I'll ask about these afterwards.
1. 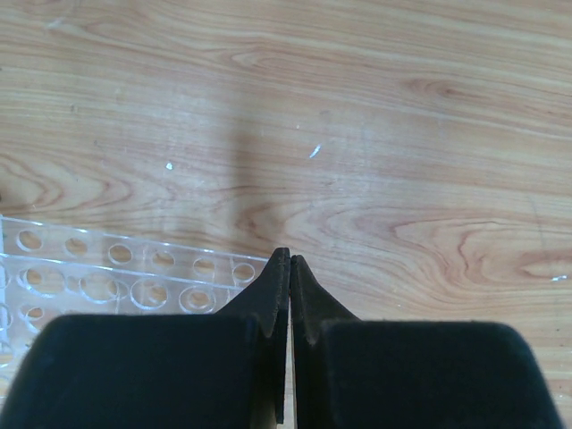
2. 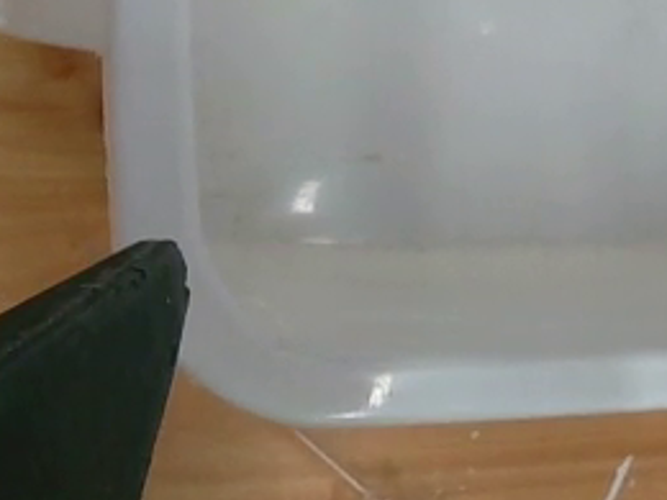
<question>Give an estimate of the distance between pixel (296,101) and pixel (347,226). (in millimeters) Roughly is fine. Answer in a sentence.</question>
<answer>The distance separating pixel (296,101) and pixel (347,226) is roughly 51 mm.</answer>
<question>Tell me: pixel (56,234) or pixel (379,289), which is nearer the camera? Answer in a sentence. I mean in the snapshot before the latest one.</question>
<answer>In the comparison between pixel (56,234) and pixel (379,289), the closer to the camera is pixel (56,234).</answer>
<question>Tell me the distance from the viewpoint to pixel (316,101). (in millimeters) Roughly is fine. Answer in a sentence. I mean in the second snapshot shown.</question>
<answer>Measured from the camera, pixel (316,101) is 377 mm away.</answer>
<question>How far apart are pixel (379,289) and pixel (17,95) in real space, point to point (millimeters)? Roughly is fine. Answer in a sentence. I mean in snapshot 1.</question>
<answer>The real-world distance between pixel (379,289) and pixel (17,95) is approximately 185 mm.</answer>
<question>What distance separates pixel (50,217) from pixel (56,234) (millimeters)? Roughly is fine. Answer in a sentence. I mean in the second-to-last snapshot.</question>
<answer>The segment joining pixel (50,217) and pixel (56,234) has a length of 8 mm.</answer>
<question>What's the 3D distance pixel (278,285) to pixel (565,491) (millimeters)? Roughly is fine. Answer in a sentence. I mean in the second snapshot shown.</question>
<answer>The segment joining pixel (278,285) and pixel (565,491) has a length of 154 mm.</answer>
